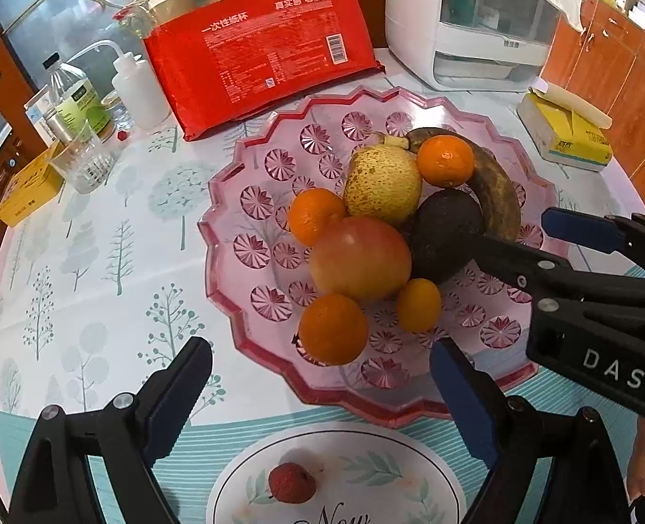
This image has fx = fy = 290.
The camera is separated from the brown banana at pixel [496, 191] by 194 millimetres.
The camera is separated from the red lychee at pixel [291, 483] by 151 millimetres.
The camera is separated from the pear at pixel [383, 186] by 198 millimetres.
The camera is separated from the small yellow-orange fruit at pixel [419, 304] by 185 millimetres.
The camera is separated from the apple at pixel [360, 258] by 174 millimetres.
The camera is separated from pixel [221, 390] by 205 millimetres.
